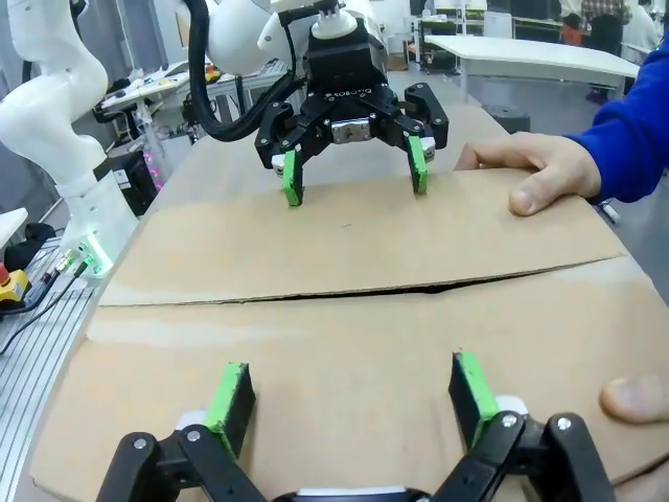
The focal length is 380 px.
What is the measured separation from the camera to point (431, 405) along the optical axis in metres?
0.131

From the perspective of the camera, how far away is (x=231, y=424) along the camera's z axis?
4.29 inches

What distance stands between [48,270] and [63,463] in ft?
2.513

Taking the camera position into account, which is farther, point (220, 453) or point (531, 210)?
point (531, 210)

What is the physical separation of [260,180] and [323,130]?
262 millimetres

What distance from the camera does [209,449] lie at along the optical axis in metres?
0.093

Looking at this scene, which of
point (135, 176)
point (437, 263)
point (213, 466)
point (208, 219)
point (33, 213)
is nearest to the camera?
point (213, 466)

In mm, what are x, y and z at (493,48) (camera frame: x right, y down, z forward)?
(665, -886, 1317)

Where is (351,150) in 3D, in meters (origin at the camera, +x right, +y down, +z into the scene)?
(0.026, -0.174, 0.582)

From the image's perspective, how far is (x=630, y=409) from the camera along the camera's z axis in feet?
0.360

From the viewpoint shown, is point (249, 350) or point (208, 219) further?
point (208, 219)

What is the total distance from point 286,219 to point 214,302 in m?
0.090

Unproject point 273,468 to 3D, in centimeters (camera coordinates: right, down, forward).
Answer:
(-2.2, 7.3, 11.9)

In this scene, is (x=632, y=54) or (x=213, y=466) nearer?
(x=213, y=466)

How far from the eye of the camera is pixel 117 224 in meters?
0.615

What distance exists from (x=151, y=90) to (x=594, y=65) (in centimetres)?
212.3

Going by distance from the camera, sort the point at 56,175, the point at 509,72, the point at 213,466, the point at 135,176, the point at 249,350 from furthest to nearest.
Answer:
the point at 135,176 → the point at 509,72 → the point at 56,175 → the point at 249,350 → the point at 213,466

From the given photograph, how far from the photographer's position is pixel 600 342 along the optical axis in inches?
5.37

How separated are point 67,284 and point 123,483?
0.717 metres

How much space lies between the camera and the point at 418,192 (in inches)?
10.31

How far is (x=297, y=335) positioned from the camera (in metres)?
0.166

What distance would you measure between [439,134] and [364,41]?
0.327 feet

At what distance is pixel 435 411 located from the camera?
0.423 ft
